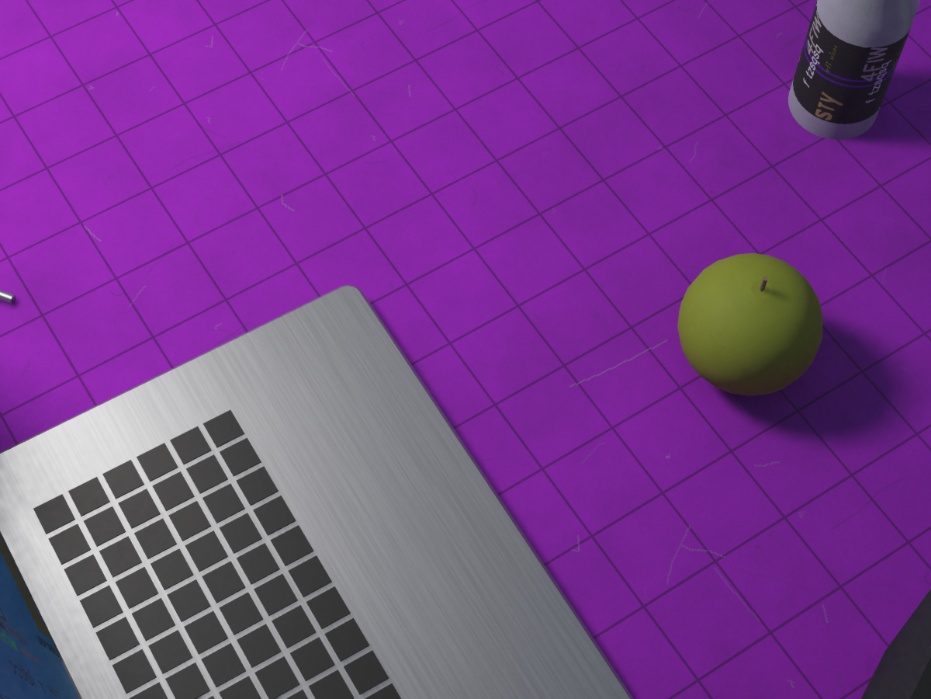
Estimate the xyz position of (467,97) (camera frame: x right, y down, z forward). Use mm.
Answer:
(1, -152, 941)

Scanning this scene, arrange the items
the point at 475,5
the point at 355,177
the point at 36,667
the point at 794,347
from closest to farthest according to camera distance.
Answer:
the point at 36,667, the point at 794,347, the point at 355,177, the point at 475,5

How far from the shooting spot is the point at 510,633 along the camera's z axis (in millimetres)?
760

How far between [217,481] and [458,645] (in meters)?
0.150

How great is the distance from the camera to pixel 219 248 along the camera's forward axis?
884 mm

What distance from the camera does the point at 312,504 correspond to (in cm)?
79.3

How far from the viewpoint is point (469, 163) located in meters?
0.917

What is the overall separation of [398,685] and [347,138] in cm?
33.8

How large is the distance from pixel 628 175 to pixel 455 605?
28.9cm

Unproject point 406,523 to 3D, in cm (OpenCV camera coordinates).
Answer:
(-3.0, 8.7, 78.9)

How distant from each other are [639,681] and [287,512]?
0.194 m

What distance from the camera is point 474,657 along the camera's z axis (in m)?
0.754

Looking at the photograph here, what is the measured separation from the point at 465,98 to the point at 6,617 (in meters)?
0.423

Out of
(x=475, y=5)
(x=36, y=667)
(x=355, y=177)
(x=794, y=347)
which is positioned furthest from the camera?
(x=475, y=5)

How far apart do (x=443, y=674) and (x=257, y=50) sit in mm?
414

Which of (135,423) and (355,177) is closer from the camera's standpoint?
(135,423)

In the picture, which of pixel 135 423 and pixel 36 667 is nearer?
pixel 36 667

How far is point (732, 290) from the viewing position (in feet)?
2.610

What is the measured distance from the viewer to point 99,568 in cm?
77.3

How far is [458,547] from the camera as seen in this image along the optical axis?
0.782 metres

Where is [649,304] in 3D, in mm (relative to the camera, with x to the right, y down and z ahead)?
(103, -25, 870)

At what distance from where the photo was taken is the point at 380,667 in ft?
2.459
